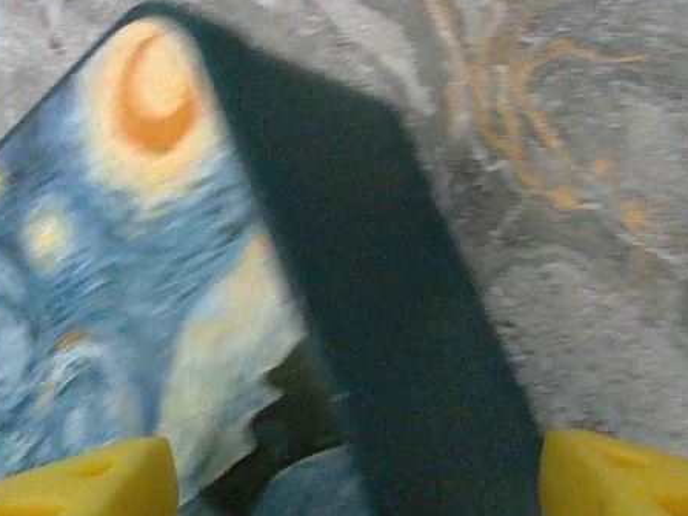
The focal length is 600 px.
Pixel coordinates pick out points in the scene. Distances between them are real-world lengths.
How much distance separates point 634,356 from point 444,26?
0.09 m

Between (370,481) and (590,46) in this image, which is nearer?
(370,481)

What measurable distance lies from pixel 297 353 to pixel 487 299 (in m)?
0.07

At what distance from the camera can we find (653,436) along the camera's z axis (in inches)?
5.12

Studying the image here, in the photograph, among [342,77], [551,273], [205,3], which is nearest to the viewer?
[551,273]

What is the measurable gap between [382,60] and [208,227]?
0.09 m

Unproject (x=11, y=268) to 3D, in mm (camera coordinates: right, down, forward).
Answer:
(-67, 2, 122)

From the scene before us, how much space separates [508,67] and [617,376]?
0.249 ft

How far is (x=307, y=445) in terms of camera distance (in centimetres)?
8.7

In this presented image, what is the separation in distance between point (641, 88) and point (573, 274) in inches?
1.71

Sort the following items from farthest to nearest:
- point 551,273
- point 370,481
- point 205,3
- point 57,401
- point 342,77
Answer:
1. point 205,3
2. point 342,77
3. point 551,273
4. point 57,401
5. point 370,481

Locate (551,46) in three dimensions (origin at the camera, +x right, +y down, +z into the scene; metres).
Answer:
(0.048, -0.049, 0.137)

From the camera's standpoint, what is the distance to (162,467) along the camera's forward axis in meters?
0.09

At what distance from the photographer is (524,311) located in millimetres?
144

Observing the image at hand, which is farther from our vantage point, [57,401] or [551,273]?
[551,273]

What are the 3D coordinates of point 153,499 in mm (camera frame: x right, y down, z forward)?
(-27, 34, 87)

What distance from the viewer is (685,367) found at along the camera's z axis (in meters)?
0.13

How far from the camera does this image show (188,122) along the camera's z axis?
0.10 meters

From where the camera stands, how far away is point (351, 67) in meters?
0.17

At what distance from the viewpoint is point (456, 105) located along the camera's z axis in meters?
0.15

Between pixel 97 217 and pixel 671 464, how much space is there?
3.83 inches

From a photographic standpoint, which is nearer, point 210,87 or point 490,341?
point 210,87

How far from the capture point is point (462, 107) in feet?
0.49
